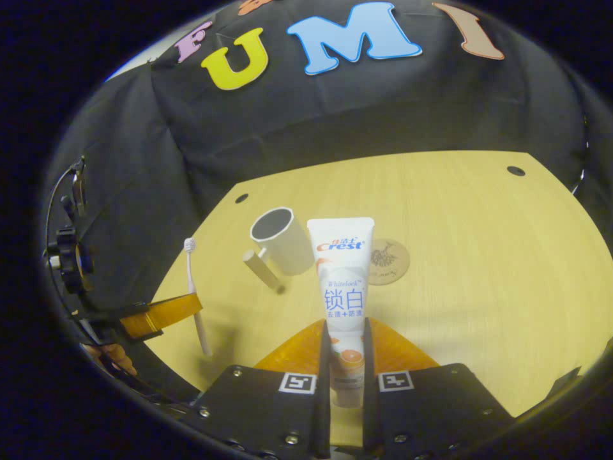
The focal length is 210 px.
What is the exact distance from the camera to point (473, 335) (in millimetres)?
159

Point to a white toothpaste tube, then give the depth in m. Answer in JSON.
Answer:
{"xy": [341, 275], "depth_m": 0.115}

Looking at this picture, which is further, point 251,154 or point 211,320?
point 251,154

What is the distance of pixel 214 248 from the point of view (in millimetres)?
538

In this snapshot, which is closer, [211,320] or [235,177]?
[211,320]

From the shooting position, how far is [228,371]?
0.068 meters

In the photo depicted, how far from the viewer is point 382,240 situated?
1.141 ft

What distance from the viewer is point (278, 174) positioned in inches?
31.25

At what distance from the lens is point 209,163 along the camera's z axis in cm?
88.4

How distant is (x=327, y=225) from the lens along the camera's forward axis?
0.392 ft

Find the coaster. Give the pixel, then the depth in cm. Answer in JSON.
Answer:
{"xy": [387, 260], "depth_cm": 31.0}

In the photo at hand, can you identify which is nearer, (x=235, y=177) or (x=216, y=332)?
(x=216, y=332)

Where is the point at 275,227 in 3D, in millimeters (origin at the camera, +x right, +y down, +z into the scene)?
(-56, -5, 365)

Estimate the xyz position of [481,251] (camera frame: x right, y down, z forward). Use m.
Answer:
(0.276, 0.038, 0.237)

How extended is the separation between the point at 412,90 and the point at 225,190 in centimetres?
94.9

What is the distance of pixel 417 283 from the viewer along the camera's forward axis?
25.7 centimetres

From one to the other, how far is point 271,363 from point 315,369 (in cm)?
2.3

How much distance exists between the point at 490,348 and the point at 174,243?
1215 millimetres

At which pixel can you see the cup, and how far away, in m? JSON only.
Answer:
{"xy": [281, 240], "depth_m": 0.301}

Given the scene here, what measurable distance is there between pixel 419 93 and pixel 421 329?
0.620m

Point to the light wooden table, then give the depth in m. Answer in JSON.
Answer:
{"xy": [479, 255], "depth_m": 0.235}
